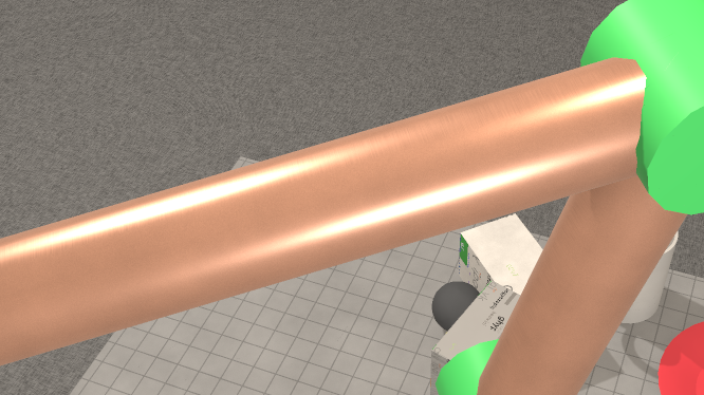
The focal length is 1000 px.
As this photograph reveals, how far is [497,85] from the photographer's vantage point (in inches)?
92.17

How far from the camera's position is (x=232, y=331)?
3.544ft

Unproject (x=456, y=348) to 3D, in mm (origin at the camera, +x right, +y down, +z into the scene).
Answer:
(89, 128, 844)

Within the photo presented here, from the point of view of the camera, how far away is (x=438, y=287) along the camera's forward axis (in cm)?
111.0

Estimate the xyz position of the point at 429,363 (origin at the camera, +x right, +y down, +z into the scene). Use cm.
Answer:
(8.1, 17.4, 103.7)

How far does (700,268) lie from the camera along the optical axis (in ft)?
6.284

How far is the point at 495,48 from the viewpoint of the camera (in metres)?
2.443

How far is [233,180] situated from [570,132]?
0.183 metres

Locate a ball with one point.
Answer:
(452, 302)

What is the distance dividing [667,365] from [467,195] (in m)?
0.565

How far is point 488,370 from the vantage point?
28.64 inches

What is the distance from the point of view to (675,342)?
102.3cm

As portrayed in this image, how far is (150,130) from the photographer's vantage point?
7.476 ft
